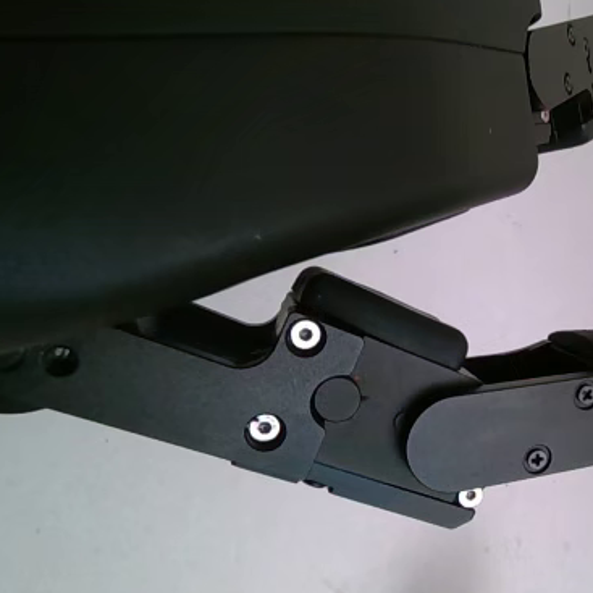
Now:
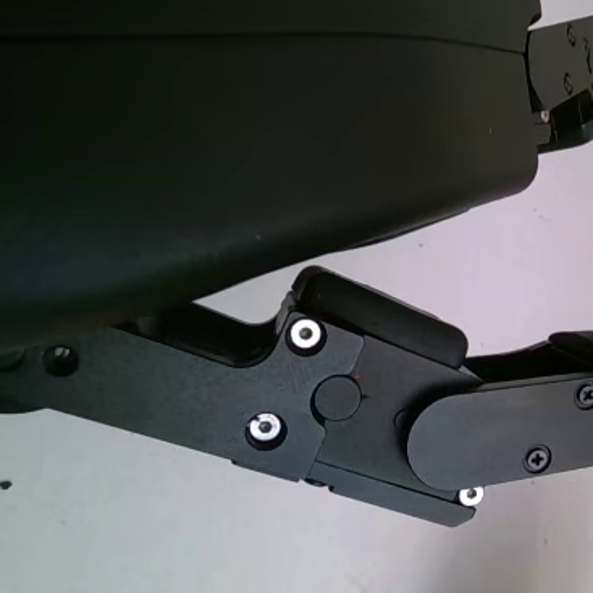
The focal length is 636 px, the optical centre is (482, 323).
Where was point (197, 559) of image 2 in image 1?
[174, 565]
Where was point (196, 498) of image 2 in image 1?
[172, 504]
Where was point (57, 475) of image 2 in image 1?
[33, 483]
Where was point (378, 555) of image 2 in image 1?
[354, 558]
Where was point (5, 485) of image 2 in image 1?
out of view
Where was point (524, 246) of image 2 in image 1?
[500, 253]
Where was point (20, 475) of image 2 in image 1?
out of view
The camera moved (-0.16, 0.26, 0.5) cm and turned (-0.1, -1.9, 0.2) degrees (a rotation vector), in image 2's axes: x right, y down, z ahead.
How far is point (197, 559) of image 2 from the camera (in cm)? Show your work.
Match in image 1: (174, 565)
Lens distortion: small
With the camera's turn undone = (174, 565) rotated by (0.1, 1.9, -0.2) degrees = (201, 561)
Shift in x = 201 - 197 = 4 px, too small to triangulate
Depth: about 19.2 cm
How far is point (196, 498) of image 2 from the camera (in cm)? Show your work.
Match in image 1: (172, 504)
Lens distortion: small
With the camera's turn undone = (172, 504) rotated by (0.1, 1.9, -0.2) degrees = (198, 501)
Shift in y = 501 - 498 = 3 px, too small to triangulate
Depth: about 19.2 cm
